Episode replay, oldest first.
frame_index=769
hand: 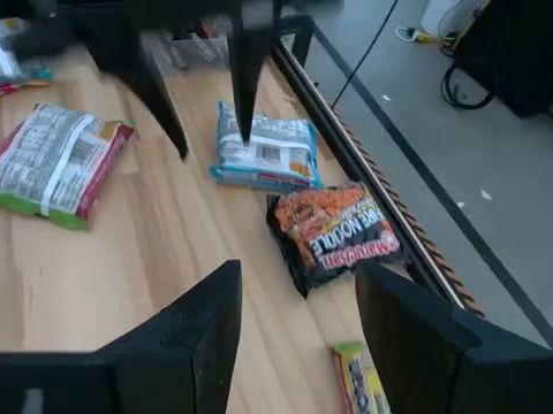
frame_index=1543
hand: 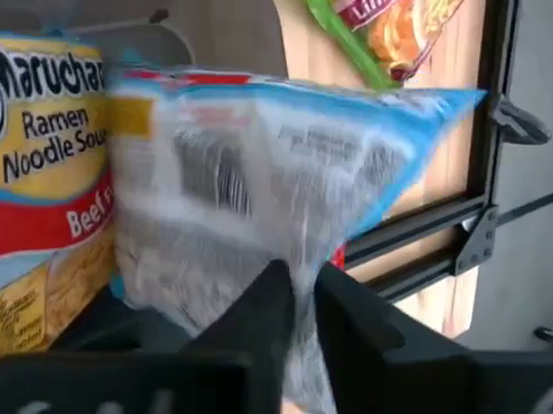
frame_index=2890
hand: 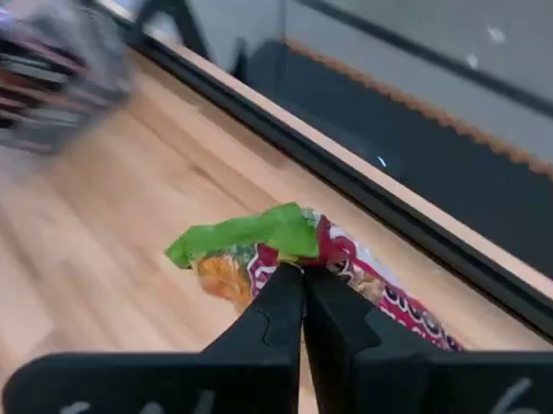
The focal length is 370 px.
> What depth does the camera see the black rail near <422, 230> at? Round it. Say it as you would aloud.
Twelve inches.
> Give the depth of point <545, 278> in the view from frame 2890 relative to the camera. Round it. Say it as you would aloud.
Eleven inches.
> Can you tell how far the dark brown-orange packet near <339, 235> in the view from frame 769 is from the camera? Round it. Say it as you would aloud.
Sixteen inches.
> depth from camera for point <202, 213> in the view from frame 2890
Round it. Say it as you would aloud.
Fourteen inches.
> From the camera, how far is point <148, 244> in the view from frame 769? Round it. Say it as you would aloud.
Fifteen inches.
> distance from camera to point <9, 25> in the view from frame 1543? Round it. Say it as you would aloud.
Six inches.
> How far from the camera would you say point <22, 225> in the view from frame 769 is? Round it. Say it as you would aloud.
Fifteen inches.
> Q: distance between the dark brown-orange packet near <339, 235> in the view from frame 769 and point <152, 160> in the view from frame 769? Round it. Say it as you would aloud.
Nine inches.
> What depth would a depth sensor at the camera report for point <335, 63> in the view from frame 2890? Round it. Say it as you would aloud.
Fifty-nine inches.
